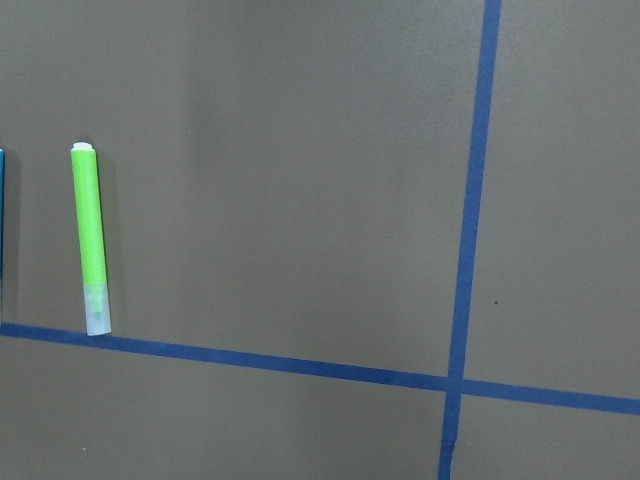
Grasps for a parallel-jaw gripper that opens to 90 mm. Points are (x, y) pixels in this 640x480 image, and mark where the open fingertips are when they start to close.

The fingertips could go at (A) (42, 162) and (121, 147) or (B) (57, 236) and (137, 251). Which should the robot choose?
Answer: B

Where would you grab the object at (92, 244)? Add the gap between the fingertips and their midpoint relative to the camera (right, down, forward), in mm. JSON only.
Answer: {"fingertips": [[72, 239], [119, 236]], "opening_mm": 36, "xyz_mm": [-160, 0, 328]}

